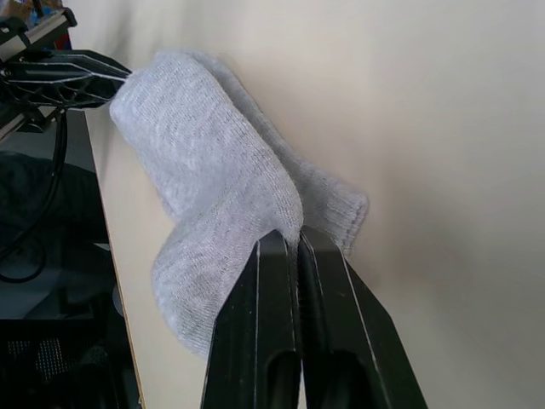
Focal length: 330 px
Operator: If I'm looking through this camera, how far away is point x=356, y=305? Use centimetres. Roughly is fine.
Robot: roughly 6 cm
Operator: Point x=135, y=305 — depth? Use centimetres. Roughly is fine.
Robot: roughly 22 cm
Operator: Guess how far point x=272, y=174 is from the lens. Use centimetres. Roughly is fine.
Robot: roughly 11 cm
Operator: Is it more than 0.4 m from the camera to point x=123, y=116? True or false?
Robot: false
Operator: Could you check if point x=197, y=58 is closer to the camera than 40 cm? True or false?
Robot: true
